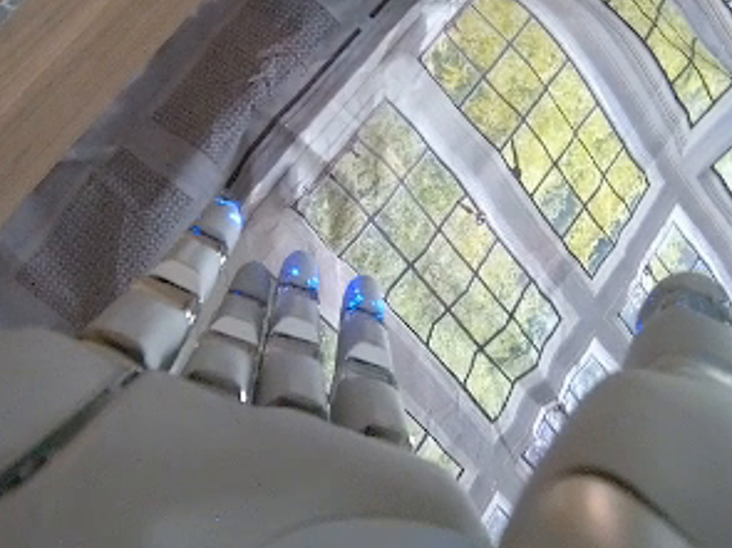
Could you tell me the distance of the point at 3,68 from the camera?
1.145 feet

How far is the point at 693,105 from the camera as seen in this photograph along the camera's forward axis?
0.81 m

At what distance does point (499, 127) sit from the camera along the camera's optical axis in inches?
26.07

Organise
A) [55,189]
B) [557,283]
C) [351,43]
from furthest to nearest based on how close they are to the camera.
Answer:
[557,283] → [351,43] → [55,189]

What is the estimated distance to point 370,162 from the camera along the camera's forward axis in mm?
589

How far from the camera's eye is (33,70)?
38.4cm

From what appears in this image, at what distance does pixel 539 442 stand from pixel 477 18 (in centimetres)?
49.2

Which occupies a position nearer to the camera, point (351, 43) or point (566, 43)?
point (351, 43)

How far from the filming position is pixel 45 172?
1.734 ft

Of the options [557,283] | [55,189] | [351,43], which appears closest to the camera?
[55,189]

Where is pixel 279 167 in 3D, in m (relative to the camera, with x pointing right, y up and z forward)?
(-0.090, 0.101, 0.564)

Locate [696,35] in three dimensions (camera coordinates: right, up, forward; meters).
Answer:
(0.483, 0.323, 0.829)

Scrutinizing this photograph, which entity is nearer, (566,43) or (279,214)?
(279,214)

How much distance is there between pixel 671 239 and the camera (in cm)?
78.8

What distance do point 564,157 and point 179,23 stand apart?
1.561 ft

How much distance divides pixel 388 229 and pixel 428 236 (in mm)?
51

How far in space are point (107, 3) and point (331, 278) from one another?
29.4cm

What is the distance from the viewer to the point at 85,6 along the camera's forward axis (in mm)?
389

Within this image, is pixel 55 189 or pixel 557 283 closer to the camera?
pixel 55 189

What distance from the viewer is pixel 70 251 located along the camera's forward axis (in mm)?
541

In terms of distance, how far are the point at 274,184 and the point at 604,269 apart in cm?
44.8

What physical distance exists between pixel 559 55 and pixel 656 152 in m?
0.20

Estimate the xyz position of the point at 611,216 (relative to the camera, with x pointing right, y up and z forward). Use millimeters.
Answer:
(323, 69, 739)
